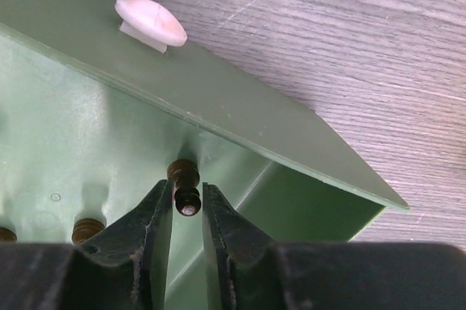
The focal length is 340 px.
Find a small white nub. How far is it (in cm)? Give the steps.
Location: (150, 22)
Edge pixels: (115, 4), (185, 41)
Size in the image = √((185 - 115)² + (41 - 4)²) = 79 px
Actual size ≈ 2.1 cm
Depth = focal length · actual size / size in the image = 340 · 2.1 / 79 = 9.0 cm
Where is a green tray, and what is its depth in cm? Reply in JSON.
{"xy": [84, 112], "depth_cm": 14.3}
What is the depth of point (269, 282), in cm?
4.2
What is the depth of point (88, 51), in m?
0.070
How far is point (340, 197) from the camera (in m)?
0.129
